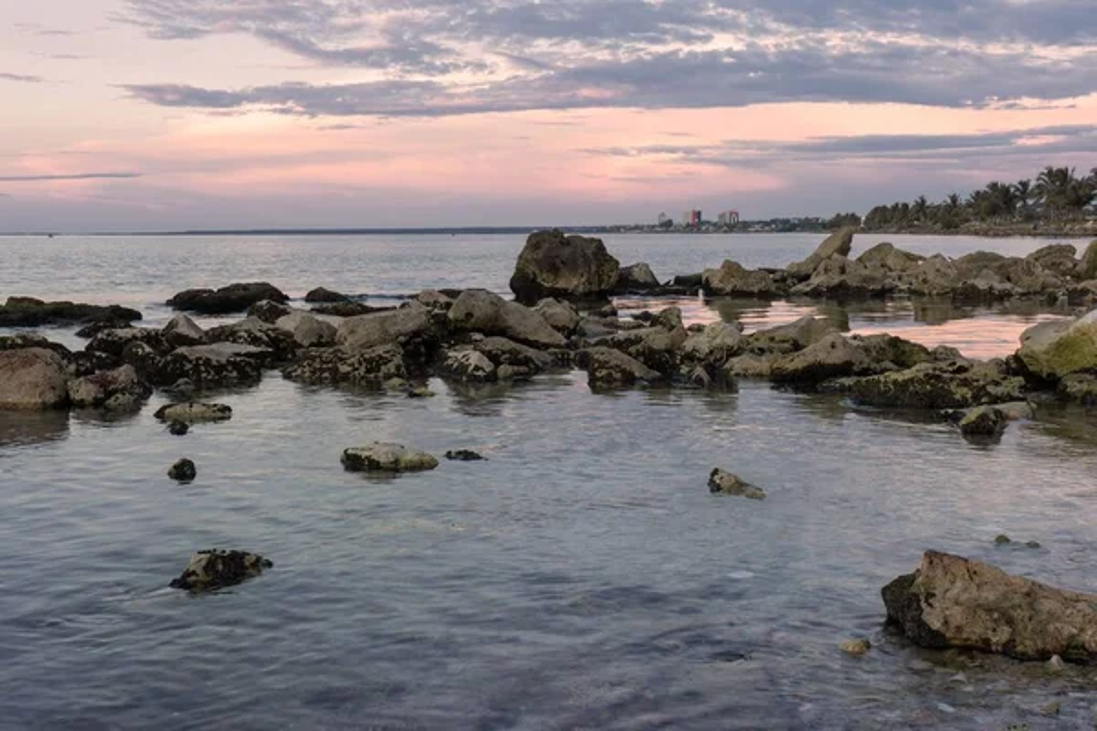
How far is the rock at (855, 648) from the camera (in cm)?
940.6
